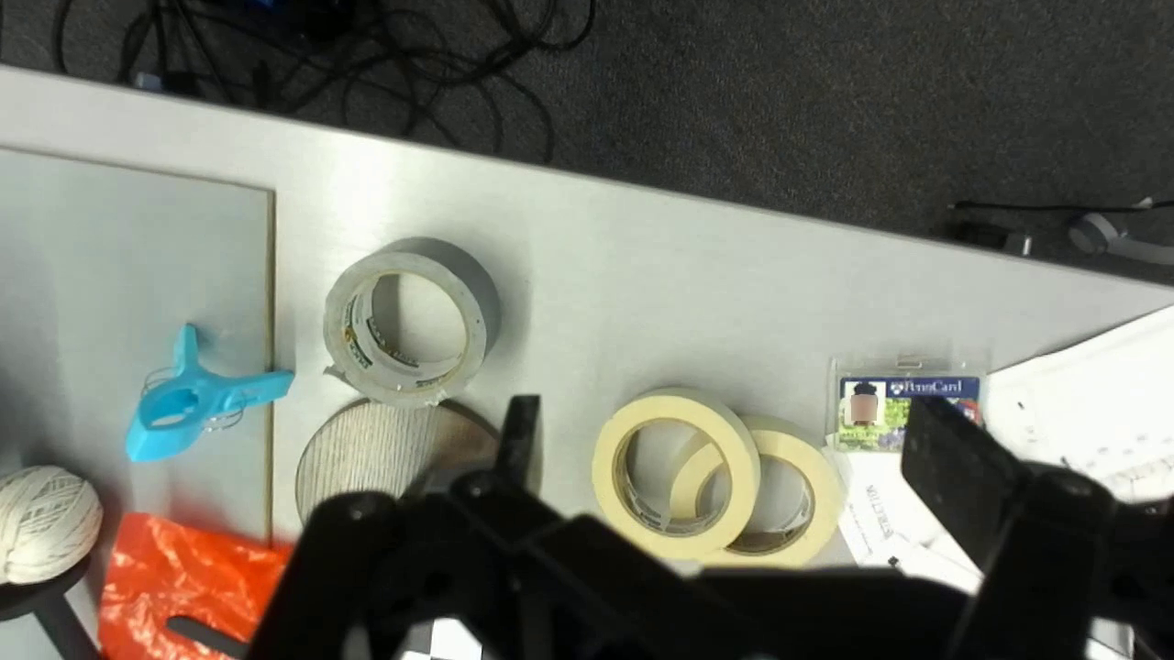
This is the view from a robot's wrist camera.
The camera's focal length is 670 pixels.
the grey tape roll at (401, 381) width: 102 mm
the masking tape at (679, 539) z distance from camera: 456 mm
